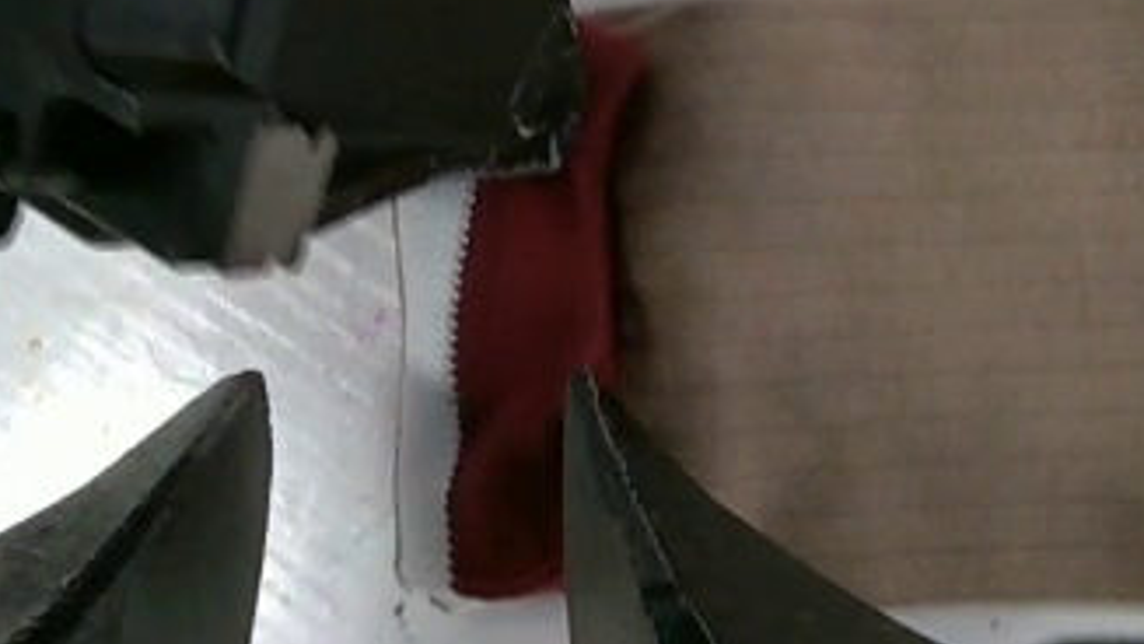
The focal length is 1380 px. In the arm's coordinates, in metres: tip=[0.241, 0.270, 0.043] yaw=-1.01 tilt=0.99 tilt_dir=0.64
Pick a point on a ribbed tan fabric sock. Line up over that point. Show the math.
Ribbed tan fabric sock: at (1103, 288)
Spot straight below the gripper: (450, 412)
Gap right in the image ≈ 0.085 m
Gap up in the image ≈ 0.016 m
Image right, in the arm's axes = (cos(yaw), sin(yaw)) = (cos(-1.01), sin(-1.01)) = (0.532, -0.847)
Image up, in the arm's axes = (-sin(yaw), cos(yaw)) = (0.847, 0.532)
Move = gap right × image right + gap up × image up = 0.085 × (0.532, -0.847) + 0.016 × (0.847, 0.532) = (0.059, -0.063) m
Target = tip + move = (0.241, 0.270) + (0.059, -0.063) = (0.300, 0.207) m
Length of the move = √(0.059² + (-0.063)²) = 0.086 m
Lined up already (within 0.02 m)? 0.086 ≥ 0.02, so no
